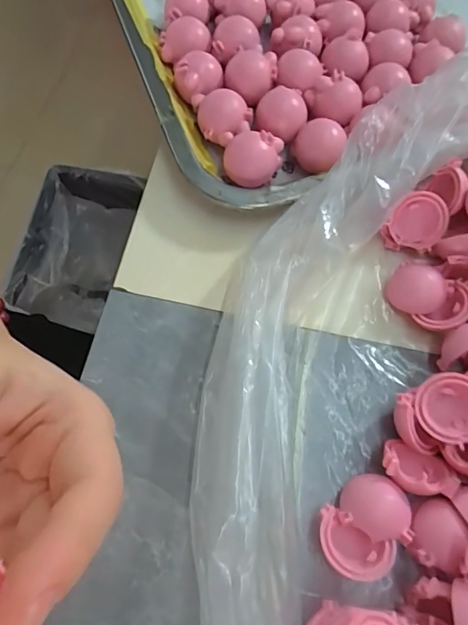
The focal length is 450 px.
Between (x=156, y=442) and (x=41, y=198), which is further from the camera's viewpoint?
(x=41, y=198)

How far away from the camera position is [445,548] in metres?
0.178

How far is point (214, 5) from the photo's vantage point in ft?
0.962

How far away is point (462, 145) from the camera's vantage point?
0.750 feet

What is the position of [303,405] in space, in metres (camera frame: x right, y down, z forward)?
(0.034, 0.045, 0.218)

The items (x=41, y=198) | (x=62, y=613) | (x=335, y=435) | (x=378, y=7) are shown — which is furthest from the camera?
(x=41, y=198)

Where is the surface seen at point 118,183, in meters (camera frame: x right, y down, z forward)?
(-0.262, -0.293, 1.021)

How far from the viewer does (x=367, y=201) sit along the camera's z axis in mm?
214

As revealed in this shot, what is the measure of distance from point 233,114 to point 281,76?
39 millimetres

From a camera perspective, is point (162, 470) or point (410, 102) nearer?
point (162, 470)

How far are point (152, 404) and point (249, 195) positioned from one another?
11.8 cm

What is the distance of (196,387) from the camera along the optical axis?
0.719 ft

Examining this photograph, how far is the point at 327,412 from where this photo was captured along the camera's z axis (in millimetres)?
217

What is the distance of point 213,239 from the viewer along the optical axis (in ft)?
0.825

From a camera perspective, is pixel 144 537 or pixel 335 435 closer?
pixel 144 537

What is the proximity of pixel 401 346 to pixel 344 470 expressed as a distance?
7.0 centimetres

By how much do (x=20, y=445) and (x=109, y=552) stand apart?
75 mm

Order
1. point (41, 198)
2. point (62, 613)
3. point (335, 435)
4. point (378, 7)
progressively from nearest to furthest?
1. point (62, 613)
2. point (335, 435)
3. point (378, 7)
4. point (41, 198)

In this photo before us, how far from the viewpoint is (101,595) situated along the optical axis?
183 millimetres

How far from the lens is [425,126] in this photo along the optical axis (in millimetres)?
217

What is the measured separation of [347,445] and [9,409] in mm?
146

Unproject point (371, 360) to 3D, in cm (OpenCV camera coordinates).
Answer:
(7.0, 2.4, 22.8)

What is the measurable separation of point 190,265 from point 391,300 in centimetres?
10.9
